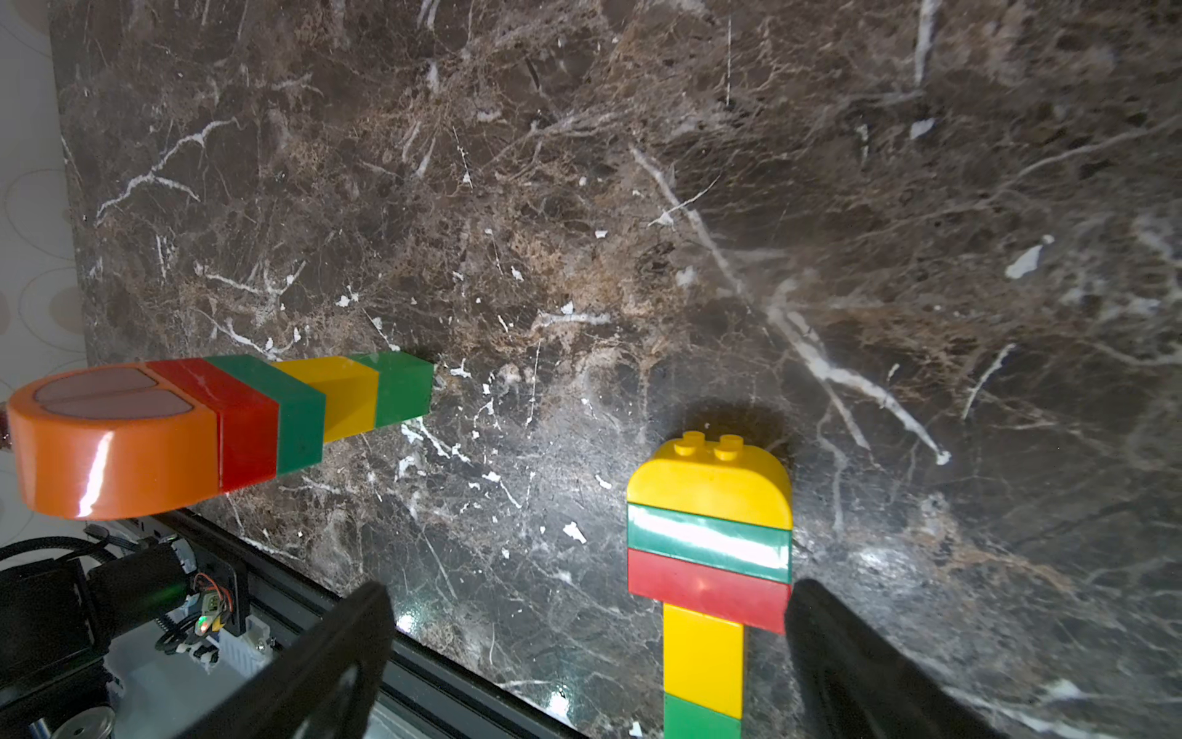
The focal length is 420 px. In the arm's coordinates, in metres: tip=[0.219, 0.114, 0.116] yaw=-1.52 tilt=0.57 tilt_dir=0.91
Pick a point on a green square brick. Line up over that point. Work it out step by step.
Green square brick: pixel (301, 401)
Where the gripper would land: (677, 485)
Error right in the picture ≈ -0.149 m
Error up in the picture ≈ 0.027 m
Picture right, in the arm's axes = (cos(yaw), sin(yaw)) = (cos(-1.52), sin(-1.52)) = (0.051, -0.999)
Picture up, in the arm's axes = (-sin(yaw), cos(yaw)) = (0.999, 0.051)
Move = error right × picture right + error up × picture up = -0.149 × (0.051, -0.999) + 0.027 × (0.999, 0.051) = (0.019, 0.150) m
Target = tip + move = (0.219, 0.114) + (0.019, 0.150) = (0.238, 0.264) m
Distance to move = √(0.019² + 0.150²) = 0.151 m
Lined up already (within 0.02 m)? 0.151 ≥ 0.02, so no
